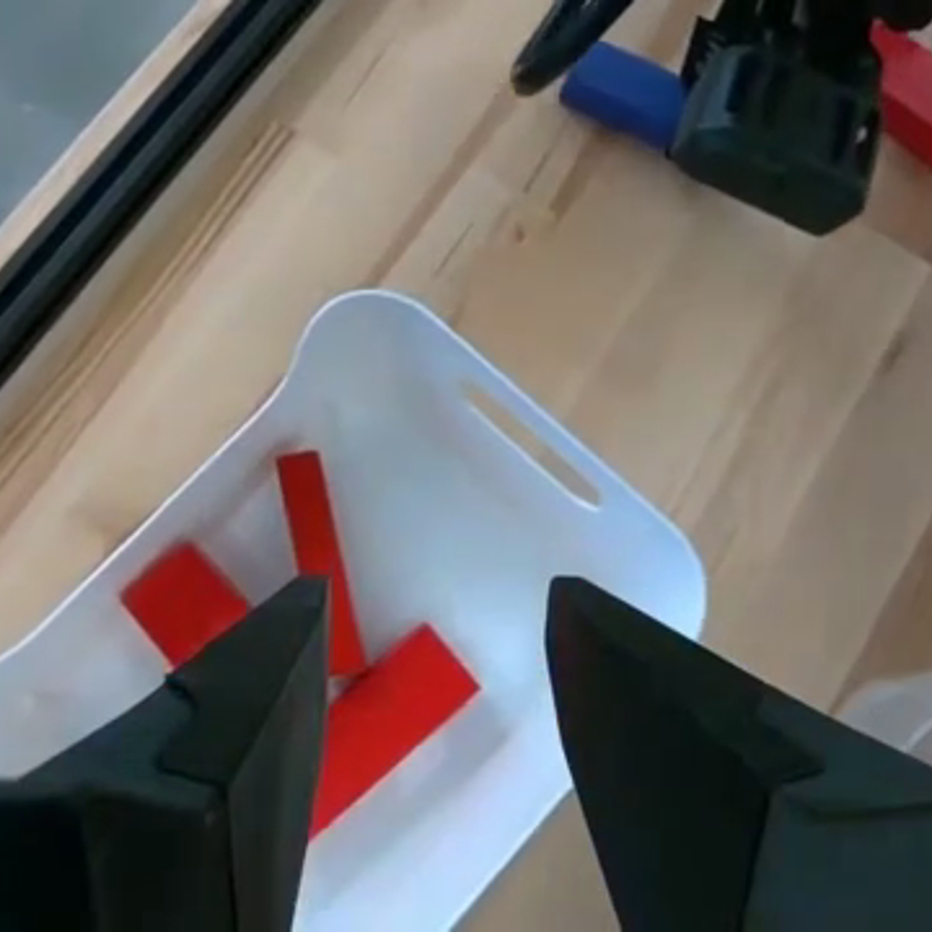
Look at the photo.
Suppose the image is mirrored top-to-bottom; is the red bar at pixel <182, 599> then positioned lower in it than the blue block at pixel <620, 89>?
No.
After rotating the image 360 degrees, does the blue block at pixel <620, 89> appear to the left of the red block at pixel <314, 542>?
No.
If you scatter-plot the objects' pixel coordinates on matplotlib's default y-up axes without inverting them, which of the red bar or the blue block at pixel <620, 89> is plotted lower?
The blue block.
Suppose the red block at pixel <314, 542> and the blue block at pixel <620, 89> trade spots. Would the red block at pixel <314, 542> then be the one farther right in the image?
Yes.
